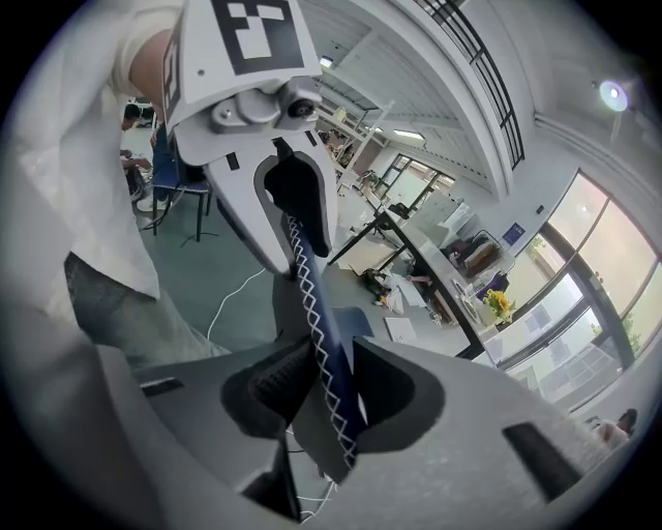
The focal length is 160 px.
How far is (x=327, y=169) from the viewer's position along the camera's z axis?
0.13 m

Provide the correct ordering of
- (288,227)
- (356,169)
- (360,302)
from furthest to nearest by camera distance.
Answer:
1. (356,169)
2. (360,302)
3. (288,227)

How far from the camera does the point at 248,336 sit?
752mm

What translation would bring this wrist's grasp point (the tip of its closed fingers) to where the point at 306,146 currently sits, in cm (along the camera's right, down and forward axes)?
(-1.5, -15.2, 1.1)

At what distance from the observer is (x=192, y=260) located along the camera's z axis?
0.85 meters

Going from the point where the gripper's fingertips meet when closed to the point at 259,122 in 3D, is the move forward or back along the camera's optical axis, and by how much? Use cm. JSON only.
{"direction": "back", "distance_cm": 2.1}

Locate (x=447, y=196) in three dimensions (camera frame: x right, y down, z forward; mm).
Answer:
(3018, -1679, 3382)

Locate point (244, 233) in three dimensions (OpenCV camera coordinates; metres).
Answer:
(-0.057, -0.018, 0.095)

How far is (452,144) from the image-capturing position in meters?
2.65

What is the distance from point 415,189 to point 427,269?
5326 millimetres

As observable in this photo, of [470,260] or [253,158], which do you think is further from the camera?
[470,260]

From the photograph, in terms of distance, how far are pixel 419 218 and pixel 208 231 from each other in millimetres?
4501

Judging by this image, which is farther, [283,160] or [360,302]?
[360,302]

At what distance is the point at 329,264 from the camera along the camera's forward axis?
62.38 inches

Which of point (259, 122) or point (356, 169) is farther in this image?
point (356, 169)

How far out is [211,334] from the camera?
649 millimetres

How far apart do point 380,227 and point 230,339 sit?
12.215 ft

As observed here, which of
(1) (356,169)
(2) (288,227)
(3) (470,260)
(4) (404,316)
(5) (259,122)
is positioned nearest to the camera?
(5) (259,122)

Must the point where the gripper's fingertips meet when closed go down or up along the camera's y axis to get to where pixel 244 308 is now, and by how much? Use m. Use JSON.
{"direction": "down", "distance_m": 0.239}

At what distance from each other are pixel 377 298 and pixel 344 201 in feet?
12.63

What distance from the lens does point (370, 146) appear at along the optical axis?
18.848 feet

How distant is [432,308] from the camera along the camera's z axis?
2.08 m

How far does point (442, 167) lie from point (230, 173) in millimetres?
5880

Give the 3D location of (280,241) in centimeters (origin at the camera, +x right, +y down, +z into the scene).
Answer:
(-3.7, -1.4, 11.0)

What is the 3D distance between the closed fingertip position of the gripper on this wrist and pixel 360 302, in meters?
1.37

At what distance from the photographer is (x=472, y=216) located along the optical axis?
272.7 centimetres

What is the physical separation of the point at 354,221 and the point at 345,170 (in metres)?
2.06
